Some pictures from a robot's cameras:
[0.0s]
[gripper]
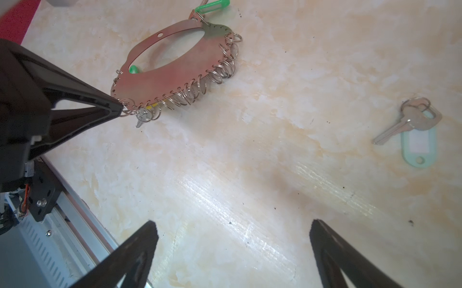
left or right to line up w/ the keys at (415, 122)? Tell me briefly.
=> I'd say right.
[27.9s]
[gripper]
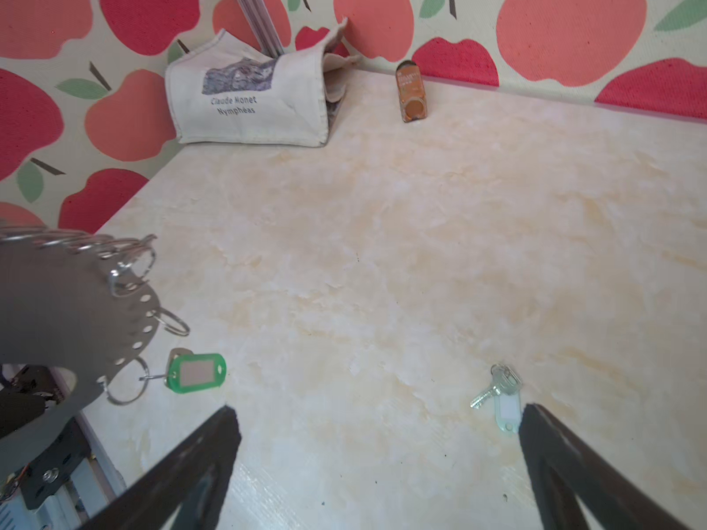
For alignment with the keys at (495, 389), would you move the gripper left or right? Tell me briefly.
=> That's right.
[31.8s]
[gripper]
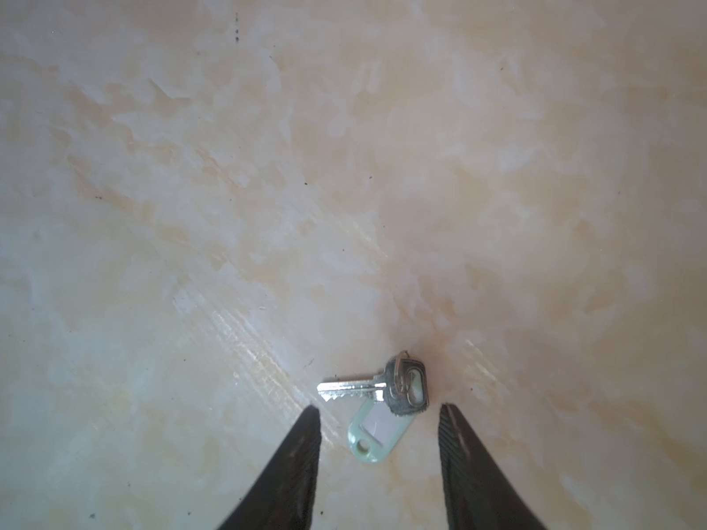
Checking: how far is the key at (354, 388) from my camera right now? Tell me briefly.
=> It's about 14.6 cm away.
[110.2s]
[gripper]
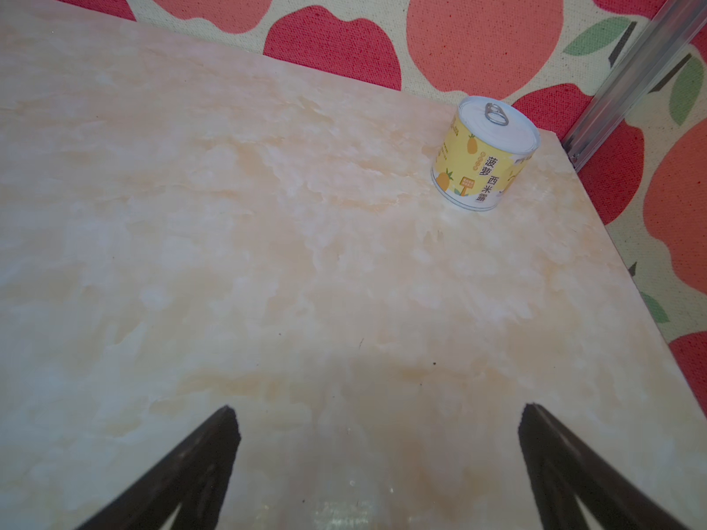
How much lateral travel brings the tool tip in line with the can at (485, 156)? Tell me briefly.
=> 8.9 cm to the right, roughly.
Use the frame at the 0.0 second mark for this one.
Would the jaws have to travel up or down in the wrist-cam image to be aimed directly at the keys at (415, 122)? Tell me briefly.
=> Go up.
